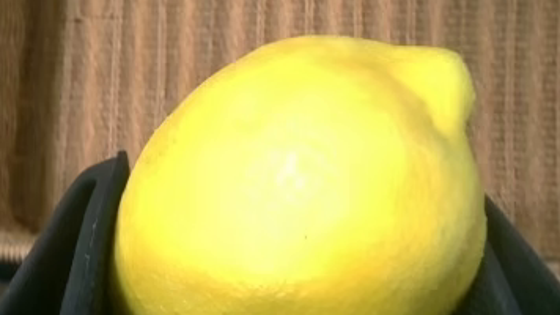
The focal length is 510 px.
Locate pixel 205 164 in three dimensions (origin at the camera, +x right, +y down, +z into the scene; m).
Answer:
(-0.012, 0.001, 0.079)

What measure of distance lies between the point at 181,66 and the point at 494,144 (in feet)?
0.61

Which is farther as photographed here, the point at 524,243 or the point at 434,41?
the point at 434,41

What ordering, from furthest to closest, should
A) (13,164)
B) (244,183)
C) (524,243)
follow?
(13,164), (524,243), (244,183)

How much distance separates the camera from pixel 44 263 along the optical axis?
8.6cm

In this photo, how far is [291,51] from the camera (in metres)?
0.09

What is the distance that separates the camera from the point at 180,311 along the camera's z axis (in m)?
0.08

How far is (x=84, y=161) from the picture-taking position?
29.5cm

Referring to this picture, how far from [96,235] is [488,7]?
0.29m

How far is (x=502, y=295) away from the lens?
86 millimetres

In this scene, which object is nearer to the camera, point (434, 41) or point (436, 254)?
point (436, 254)

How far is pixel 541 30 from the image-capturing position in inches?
12.21

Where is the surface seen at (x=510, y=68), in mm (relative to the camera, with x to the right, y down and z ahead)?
(129, -49, 307)

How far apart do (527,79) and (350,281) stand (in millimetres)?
274

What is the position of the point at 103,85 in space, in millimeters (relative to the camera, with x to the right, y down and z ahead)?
(-107, -43, 303)

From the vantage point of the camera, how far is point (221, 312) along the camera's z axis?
0.07 meters

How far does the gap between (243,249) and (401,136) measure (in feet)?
0.09

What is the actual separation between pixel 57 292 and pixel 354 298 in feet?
0.17

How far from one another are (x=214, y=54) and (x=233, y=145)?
9.33 inches

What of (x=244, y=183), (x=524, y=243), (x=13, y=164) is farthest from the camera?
(x=13, y=164)

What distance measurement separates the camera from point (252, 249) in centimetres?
7.2

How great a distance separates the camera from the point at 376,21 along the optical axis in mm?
310
